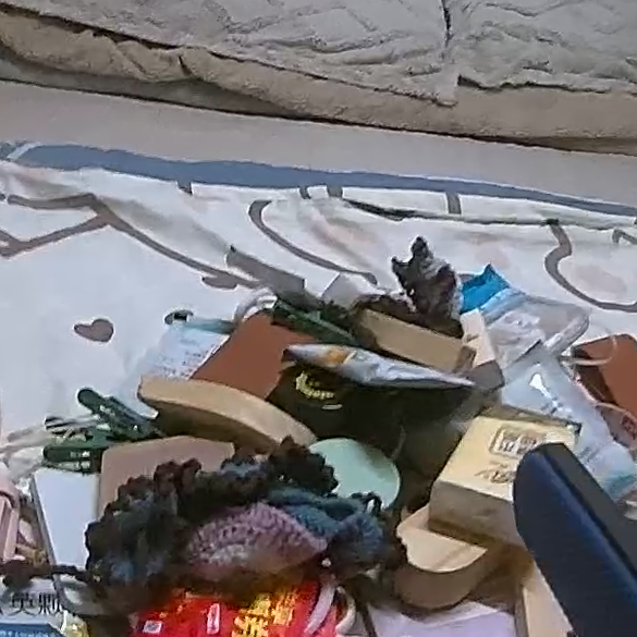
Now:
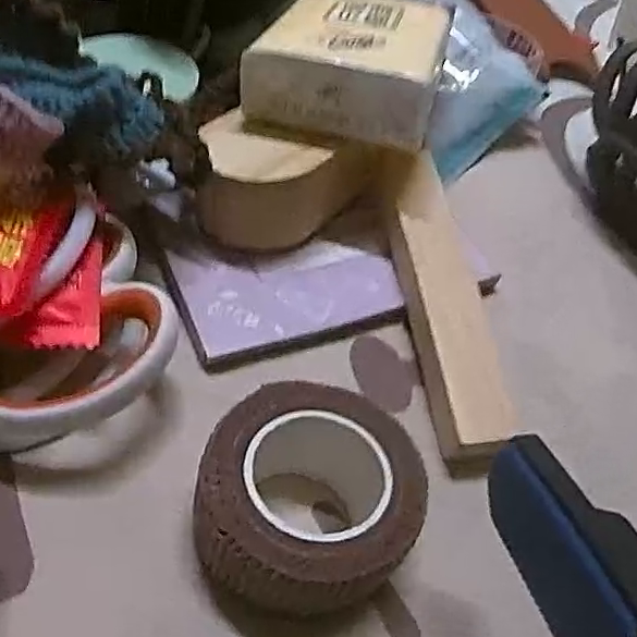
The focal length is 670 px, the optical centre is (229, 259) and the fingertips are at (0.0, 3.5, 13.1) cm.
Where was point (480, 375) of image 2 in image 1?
out of view
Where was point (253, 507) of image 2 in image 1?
out of view
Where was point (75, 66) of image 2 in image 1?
[329, 494]
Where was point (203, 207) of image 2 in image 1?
[395, 578]
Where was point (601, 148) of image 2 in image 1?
out of view
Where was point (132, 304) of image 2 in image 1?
out of view
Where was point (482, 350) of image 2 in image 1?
out of view
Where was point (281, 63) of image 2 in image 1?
[458, 491]
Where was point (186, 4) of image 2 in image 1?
[390, 411]
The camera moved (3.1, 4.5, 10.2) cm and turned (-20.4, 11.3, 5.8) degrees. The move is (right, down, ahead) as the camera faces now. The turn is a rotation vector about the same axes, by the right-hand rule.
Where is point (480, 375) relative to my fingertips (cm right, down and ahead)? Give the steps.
Match in image 1: out of view, so can't triangulate
Depth by eye ≈ 15.3 cm
Right of the camera ≈ 6.1 cm
Down from the camera ≈ 2.8 cm
From the fingertips = (right, down, depth) - fingertips = (6.1, 2.8, 15.3) - (0.0, 3.5, 13.1) = (6.1, -0.7, 2.2) cm
Would the fingertips close on that exact spot? no
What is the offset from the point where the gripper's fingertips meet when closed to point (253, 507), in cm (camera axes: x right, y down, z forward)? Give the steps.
Match in image 1: out of view, so can't triangulate
Depth by eye ≈ 11.6 cm
Right of the camera ≈ 0.4 cm
Down from the camera ≈ 4.5 cm
From the fingertips = (right, down, depth) - fingertips = (0.4, 4.5, 11.6) - (0.0, 3.5, 13.1) = (0.4, 1.0, -1.5) cm
Would the fingertips close on that exact spot? yes
